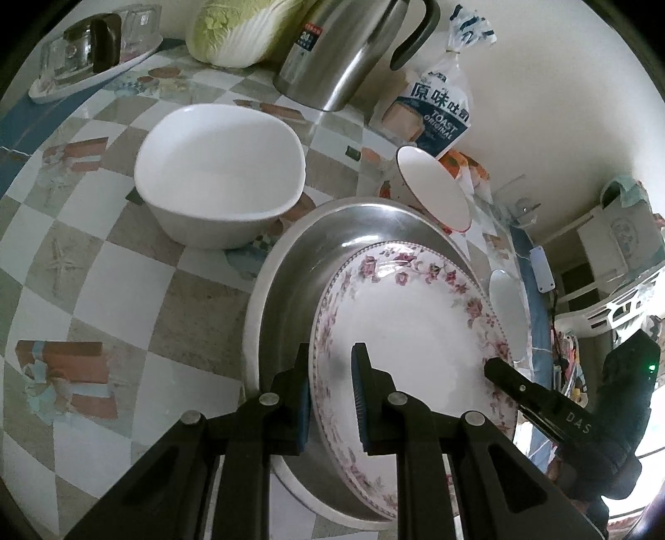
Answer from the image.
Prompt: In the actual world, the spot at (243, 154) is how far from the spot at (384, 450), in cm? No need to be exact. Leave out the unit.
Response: 22

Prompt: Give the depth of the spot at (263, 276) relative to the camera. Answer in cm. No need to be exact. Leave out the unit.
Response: 12

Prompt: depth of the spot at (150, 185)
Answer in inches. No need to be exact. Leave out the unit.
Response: 5

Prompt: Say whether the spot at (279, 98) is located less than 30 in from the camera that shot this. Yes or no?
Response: Yes

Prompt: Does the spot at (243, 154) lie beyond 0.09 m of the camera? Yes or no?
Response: Yes

